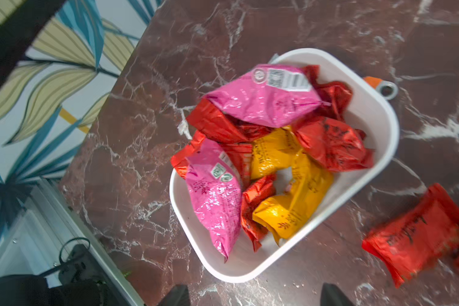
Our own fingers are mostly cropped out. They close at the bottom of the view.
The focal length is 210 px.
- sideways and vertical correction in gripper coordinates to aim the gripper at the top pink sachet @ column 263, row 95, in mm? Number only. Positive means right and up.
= [9, 64]
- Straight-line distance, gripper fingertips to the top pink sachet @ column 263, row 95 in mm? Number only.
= 170
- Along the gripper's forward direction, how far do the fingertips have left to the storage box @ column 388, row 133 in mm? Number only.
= 128
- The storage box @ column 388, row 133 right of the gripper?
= Yes.
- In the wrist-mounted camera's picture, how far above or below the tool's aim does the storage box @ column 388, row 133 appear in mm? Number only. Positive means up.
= 36
